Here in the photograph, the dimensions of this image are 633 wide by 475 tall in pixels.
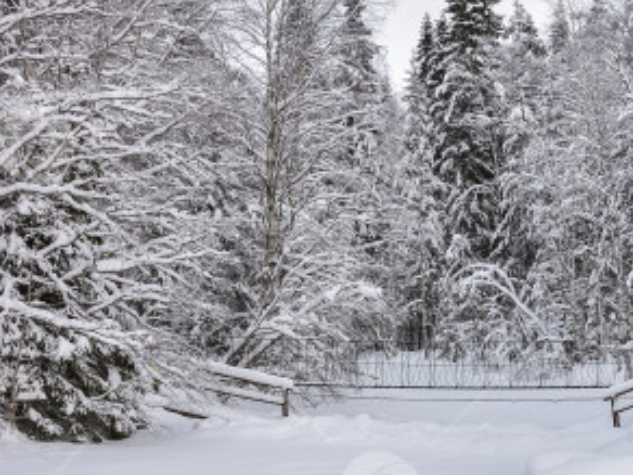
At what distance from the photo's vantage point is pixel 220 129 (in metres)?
22.1

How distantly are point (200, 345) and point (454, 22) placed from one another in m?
17.4

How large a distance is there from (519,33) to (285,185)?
19636 mm

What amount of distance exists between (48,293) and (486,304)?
1751cm

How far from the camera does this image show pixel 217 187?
75.0 ft

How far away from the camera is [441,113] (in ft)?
110

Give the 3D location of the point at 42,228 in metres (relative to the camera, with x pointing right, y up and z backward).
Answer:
(-4.20, 0.05, -15.57)

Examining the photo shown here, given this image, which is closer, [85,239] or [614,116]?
[85,239]

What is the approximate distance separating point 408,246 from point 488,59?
756cm

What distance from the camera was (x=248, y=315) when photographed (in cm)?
2100

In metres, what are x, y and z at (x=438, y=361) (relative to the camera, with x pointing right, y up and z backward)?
(4.31, -4.33, -31.07)

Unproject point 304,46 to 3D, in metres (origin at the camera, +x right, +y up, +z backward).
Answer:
(-0.12, 4.33, -21.94)

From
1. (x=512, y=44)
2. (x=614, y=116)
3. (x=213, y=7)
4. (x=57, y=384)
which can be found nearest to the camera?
(x=57, y=384)

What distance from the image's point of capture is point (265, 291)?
68.7 ft

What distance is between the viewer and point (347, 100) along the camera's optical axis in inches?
905

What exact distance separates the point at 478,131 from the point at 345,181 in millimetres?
10686

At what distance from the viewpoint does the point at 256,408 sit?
20627 mm

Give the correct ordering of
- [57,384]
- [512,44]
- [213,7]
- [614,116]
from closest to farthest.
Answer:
[57,384], [213,7], [614,116], [512,44]

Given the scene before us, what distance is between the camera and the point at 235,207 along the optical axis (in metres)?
22.9

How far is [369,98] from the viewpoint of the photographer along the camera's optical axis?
96.1 feet

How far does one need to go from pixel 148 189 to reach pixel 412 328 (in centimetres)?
2189

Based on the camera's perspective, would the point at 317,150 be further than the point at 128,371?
Yes
